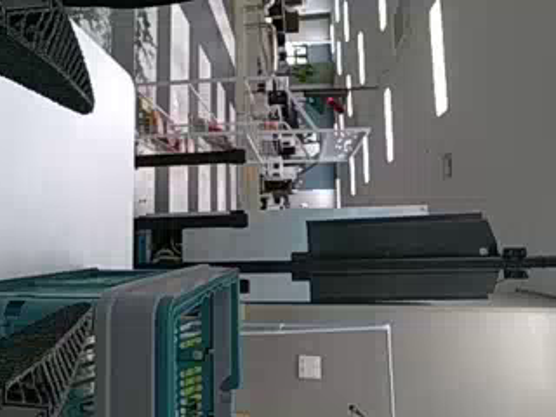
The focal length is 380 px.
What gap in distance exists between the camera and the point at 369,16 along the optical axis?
6860 mm

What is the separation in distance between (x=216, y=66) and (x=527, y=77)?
3.852 metres

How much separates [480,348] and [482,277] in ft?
2.841

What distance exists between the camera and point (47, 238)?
47.3 cm

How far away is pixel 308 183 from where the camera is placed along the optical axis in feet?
22.096

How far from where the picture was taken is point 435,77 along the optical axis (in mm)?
4677

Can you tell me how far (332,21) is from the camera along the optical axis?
671.3 centimetres

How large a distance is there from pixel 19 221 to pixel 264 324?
6.162 ft

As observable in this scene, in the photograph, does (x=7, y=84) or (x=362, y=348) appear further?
(x=362, y=348)

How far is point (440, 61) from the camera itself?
4.518 meters

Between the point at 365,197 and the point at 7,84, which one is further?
the point at 365,197

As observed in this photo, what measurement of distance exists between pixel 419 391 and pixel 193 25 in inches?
165.16

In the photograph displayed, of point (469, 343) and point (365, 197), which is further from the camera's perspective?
point (365, 197)

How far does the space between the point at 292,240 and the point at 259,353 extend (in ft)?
2.310

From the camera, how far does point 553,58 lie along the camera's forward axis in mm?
2722

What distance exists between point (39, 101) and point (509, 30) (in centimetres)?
379.2

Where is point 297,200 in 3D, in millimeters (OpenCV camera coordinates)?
(334, -138, 6715)

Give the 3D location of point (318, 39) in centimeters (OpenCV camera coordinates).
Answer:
(70.8, -300.4, 672.6)

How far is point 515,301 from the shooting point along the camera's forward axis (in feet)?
7.774

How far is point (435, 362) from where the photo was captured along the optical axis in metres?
2.165

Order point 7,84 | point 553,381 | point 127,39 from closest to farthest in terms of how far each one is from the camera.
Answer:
point 7,84 → point 553,381 → point 127,39

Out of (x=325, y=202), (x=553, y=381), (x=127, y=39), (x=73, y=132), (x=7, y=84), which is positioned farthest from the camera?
(x=325, y=202)

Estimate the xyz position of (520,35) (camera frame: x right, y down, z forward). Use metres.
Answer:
(1.888, -1.356, 3.103)
